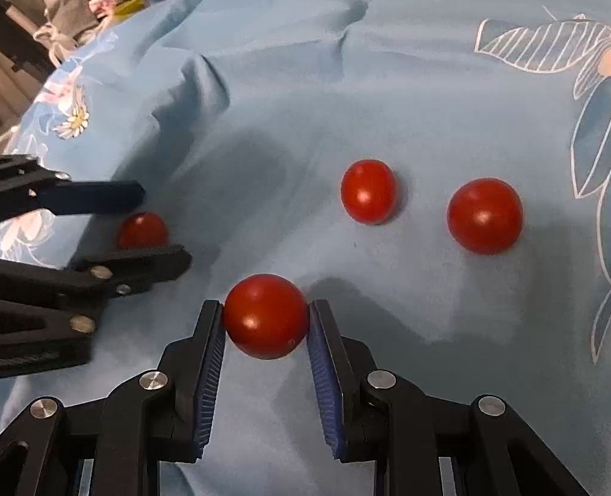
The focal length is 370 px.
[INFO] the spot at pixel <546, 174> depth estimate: 15.1 cm
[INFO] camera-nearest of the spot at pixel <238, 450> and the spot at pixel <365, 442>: the spot at pixel <365, 442>
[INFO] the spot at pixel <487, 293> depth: 13.6 cm
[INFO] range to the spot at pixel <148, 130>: 20.9 cm
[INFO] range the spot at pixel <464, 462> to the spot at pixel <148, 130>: 23.0 cm
